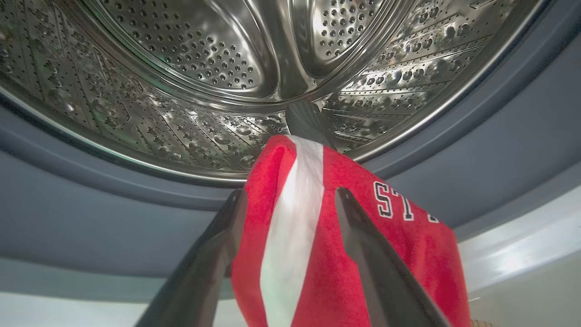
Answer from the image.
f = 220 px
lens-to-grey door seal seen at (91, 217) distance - 5.5 inches
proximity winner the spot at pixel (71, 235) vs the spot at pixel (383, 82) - the spot at pixel (71, 235)
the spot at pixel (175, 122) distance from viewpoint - 13.9 inches
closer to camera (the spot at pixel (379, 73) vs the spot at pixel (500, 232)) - the spot at pixel (500, 232)
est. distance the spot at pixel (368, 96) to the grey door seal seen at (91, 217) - 16.1 inches
